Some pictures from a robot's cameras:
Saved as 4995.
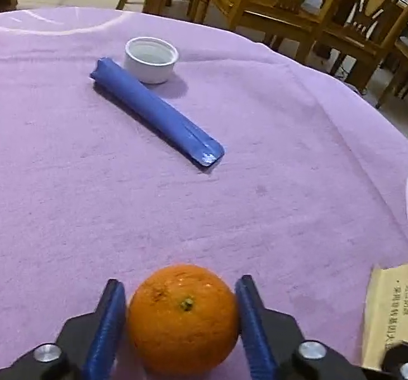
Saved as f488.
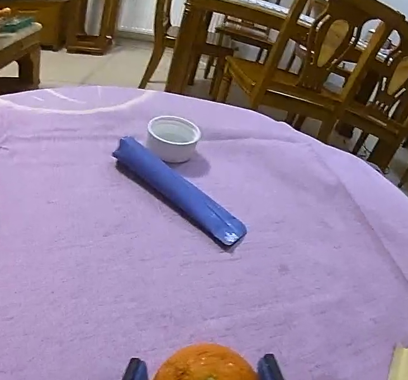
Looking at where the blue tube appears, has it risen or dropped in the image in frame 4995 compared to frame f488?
risen
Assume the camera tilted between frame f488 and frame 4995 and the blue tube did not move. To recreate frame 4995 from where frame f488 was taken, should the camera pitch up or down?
down
